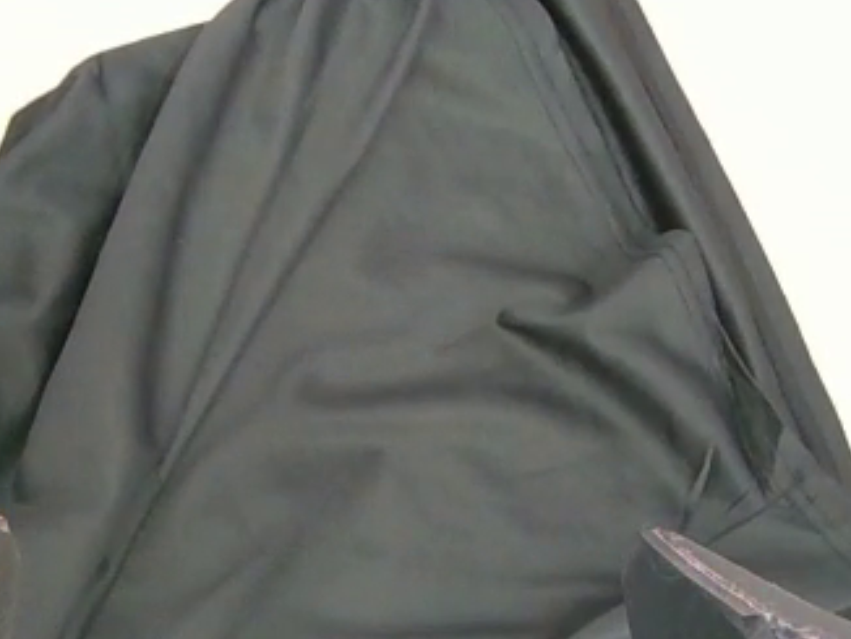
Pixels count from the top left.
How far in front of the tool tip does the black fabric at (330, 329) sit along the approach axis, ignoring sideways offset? Looks like 19.0 centimetres.
